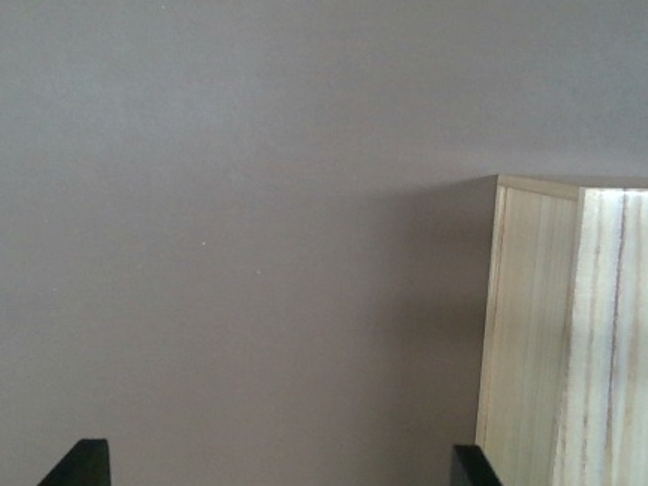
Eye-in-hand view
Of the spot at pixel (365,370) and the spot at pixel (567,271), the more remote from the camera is the spot at pixel (365,370).
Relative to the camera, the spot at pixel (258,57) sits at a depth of 0.60 m.
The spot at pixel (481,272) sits 0.63 m from the camera.
